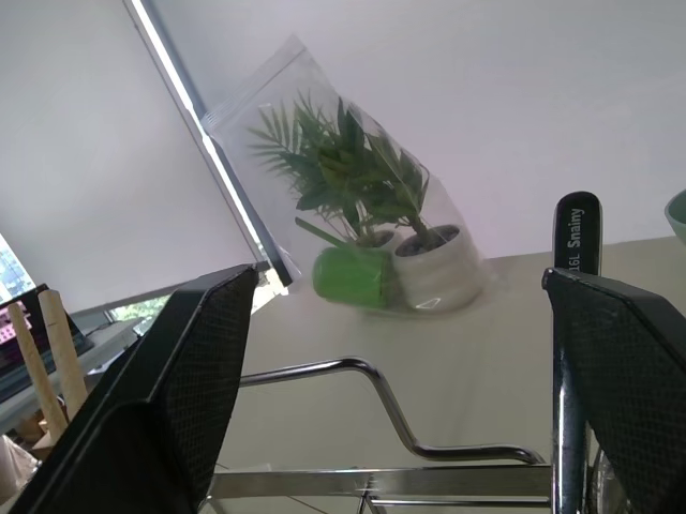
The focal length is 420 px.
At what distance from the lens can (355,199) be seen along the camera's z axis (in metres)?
0.488

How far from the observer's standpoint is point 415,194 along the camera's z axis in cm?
50.7

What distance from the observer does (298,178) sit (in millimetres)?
491

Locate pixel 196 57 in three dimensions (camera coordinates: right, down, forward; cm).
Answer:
(-31.7, -44.4, 93.5)

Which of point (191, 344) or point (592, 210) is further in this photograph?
point (592, 210)

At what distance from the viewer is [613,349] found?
74 millimetres

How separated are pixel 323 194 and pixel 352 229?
56 mm

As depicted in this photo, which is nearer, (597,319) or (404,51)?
(597,319)

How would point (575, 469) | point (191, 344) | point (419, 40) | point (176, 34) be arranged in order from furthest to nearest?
1. point (176, 34)
2. point (419, 40)
3. point (575, 469)
4. point (191, 344)

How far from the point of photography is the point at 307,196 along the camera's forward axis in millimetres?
502

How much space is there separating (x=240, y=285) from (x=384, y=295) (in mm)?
461

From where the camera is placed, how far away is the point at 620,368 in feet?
0.237

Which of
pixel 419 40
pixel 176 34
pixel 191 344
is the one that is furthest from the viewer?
pixel 176 34

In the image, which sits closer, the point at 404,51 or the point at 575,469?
the point at 575,469

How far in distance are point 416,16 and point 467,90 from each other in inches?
4.91

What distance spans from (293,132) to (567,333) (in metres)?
0.398

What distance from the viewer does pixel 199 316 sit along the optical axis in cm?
6.9

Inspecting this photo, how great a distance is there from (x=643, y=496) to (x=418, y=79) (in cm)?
64.5

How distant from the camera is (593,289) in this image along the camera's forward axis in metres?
0.081

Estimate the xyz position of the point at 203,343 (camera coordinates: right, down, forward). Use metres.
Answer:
(-0.022, 0.014, 0.070)

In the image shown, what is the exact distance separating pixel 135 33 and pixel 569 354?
3.991 feet

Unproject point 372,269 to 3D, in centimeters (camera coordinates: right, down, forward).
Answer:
(4.2, 1.6, 53.1)

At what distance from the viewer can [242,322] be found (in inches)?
3.49
